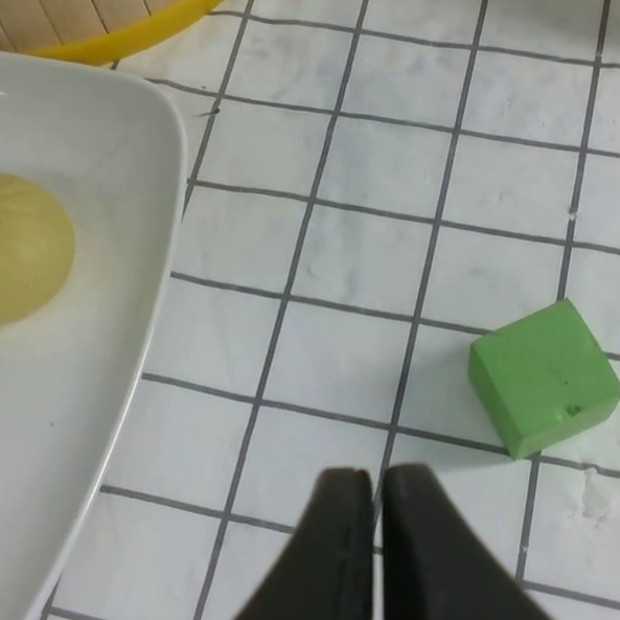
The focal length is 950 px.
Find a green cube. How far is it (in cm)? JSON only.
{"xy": [543, 373], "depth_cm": 28.7}
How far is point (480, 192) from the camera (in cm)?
35.6
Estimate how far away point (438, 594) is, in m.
0.084
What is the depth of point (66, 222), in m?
0.336
